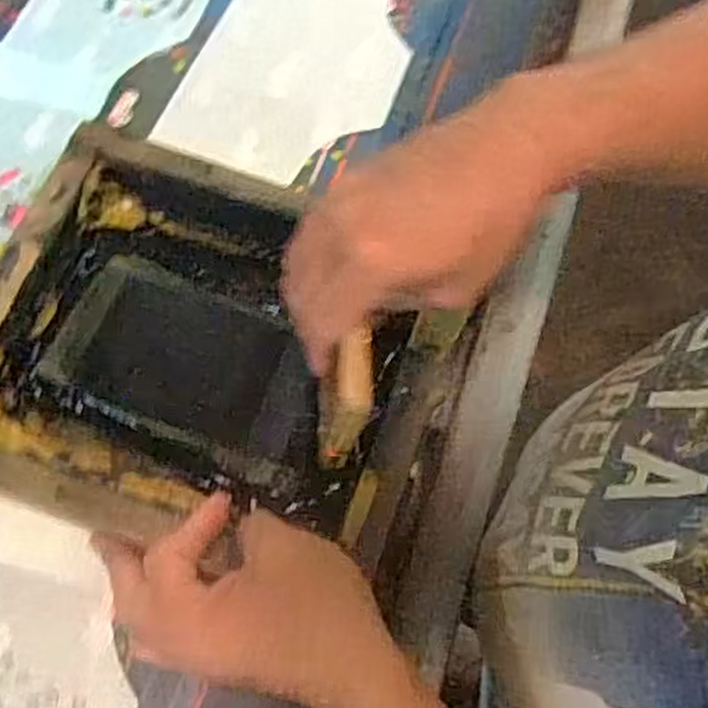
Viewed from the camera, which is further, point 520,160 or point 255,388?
point 255,388

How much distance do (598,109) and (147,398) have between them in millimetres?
314

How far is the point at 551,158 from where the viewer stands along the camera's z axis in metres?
0.387

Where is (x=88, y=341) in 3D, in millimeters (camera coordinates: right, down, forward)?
(-175, -8, 535)

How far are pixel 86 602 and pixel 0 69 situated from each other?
1.373 ft

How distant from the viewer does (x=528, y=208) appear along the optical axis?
0.387m

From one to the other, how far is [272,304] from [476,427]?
0.523 feet

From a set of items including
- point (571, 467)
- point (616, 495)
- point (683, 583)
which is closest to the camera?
point (683, 583)

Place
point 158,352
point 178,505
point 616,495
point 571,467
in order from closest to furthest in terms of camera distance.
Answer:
point 616,495 → point 571,467 → point 178,505 → point 158,352

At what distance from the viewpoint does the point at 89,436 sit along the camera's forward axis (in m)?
0.505

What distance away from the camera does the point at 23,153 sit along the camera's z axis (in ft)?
1.986

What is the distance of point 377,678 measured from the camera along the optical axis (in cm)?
37.4

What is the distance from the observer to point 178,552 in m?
0.404

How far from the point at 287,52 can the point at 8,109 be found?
0.218m

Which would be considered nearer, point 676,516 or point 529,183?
point 676,516

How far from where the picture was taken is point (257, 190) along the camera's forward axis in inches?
21.30

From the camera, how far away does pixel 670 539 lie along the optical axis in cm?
31.6

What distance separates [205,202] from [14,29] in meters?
0.248

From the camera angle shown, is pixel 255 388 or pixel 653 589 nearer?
pixel 653 589

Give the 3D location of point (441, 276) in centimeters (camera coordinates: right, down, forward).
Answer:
(4.1, -3.6, 38.8)

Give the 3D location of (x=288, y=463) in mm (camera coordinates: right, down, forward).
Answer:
(-41, 68, 505)

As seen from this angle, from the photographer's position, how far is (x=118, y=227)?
57.2 centimetres

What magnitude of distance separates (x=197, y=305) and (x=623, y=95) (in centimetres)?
29.9
